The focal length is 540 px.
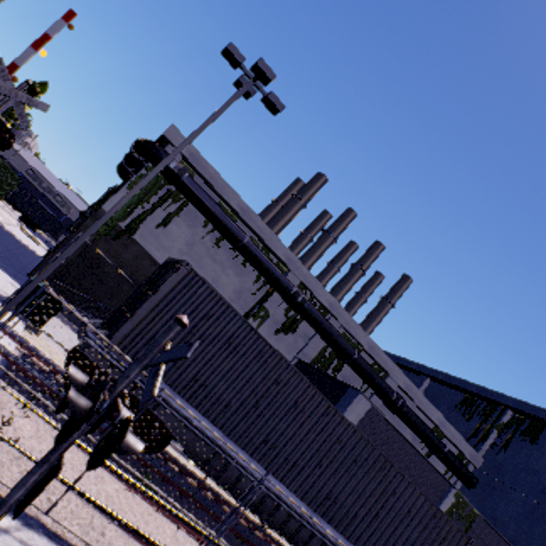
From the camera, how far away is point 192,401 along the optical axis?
43.2ft

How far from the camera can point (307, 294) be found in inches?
1308

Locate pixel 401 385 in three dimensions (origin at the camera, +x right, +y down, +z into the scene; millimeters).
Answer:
(8616, 7415, 35190)

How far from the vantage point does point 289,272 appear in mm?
32540

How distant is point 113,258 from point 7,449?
74.1ft

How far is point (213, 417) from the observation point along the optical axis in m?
13.4

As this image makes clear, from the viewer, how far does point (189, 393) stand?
1315 cm

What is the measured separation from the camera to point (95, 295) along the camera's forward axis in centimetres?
2932

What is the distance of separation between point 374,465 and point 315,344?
1845cm

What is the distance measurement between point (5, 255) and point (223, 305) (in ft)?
62.8

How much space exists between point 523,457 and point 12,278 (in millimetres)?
33168

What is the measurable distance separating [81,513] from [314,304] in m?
26.1

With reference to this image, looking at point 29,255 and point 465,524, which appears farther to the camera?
point 29,255

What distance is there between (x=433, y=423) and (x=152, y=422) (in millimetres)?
28683

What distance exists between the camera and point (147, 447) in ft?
42.8

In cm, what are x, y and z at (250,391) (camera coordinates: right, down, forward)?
(-52, 299, 1366)

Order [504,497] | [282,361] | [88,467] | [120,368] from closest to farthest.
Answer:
[88,467]
[120,368]
[282,361]
[504,497]

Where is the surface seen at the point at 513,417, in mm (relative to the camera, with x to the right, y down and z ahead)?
(17917, 10713, 38978)

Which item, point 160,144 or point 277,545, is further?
point 160,144

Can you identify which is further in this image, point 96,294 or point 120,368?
point 96,294

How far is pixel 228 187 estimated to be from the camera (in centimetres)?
3038

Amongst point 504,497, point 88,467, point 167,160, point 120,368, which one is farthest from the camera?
point 504,497

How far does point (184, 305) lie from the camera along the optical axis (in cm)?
1296
